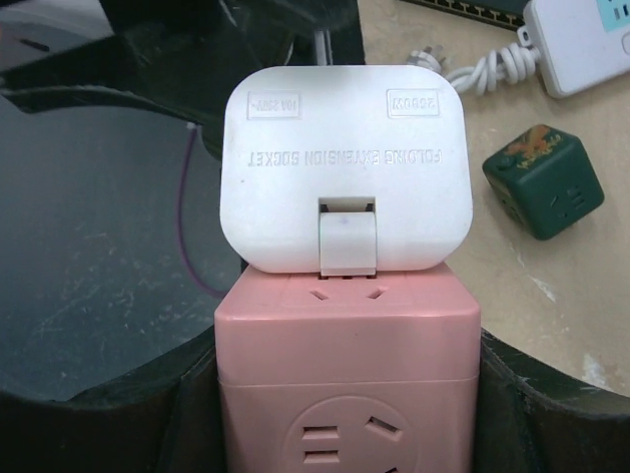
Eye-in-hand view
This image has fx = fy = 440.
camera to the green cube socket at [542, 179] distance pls approximately 0.275 m
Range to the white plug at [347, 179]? approximately 0.111 m
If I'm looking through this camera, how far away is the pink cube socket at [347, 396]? approximately 0.093 m
